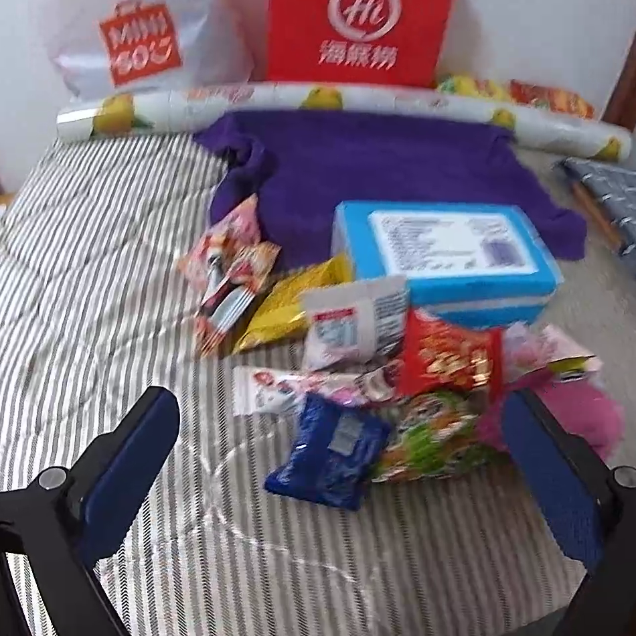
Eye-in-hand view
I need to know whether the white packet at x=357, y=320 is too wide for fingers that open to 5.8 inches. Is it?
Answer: No
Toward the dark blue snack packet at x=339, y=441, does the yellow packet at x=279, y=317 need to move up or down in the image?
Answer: Down
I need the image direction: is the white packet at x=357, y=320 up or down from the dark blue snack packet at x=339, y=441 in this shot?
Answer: Up
